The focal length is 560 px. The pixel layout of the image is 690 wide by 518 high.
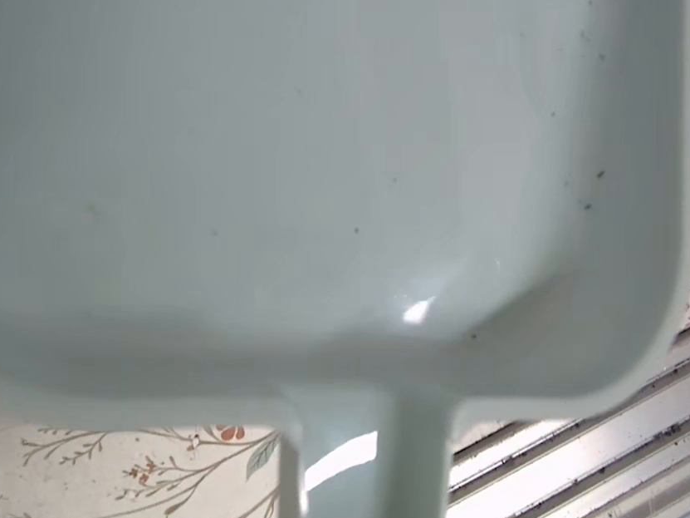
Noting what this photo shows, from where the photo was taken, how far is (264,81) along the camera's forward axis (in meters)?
0.092

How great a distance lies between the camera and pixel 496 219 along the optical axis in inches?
4.17

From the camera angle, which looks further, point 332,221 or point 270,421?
point 332,221

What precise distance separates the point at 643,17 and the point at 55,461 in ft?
0.958

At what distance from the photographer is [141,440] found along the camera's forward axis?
0.917ft

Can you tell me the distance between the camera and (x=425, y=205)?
10.1cm

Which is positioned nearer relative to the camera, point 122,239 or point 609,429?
point 122,239

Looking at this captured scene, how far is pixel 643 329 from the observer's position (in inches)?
3.53

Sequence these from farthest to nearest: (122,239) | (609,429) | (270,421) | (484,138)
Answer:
1. (609,429)
2. (484,138)
3. (122,239)
4. (270,421)

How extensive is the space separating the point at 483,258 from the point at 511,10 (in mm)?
42

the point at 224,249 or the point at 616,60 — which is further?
the point at 616,60

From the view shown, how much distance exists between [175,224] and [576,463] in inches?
12.01

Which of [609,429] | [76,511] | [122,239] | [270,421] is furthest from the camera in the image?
[609,429]

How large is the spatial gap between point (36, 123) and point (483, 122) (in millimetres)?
73

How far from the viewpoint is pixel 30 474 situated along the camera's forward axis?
26.8 cm

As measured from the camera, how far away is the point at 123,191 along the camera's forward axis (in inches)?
3.32

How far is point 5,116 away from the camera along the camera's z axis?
0.078 meters

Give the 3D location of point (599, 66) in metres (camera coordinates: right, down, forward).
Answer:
(0.048, -0.033, 0.111)

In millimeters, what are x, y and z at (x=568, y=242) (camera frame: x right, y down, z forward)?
(42, -2, 107)

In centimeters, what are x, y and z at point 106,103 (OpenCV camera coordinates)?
(-3.5, -2.1, 8.4)

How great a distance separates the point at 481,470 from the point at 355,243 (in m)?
0.253

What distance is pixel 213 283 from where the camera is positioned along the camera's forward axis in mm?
88
